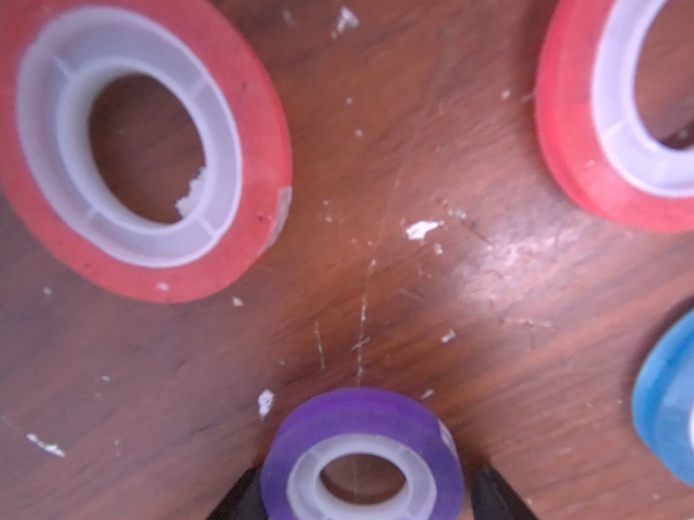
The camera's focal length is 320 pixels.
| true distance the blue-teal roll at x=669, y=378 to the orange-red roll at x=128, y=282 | 12cm |
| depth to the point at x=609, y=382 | 7cm |
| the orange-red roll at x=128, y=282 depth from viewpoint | 7cm |
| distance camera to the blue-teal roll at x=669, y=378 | 7cm |
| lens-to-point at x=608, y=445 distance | 8cm |
